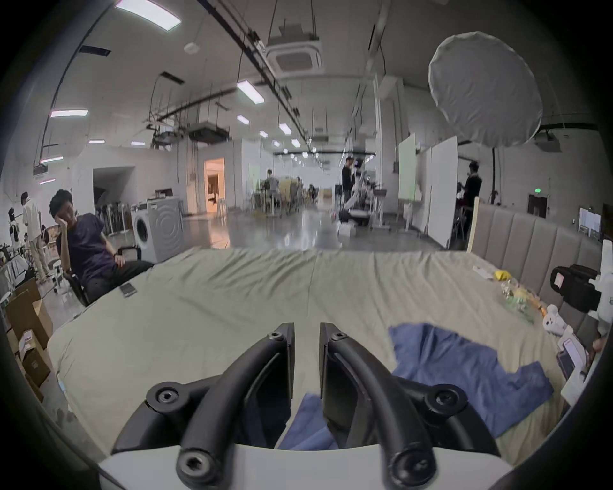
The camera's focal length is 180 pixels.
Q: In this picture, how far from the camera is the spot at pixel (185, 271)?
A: 0.75 meters.
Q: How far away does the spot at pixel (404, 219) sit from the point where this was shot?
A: 4.71 meters.
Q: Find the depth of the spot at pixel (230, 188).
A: 6.68 meters.
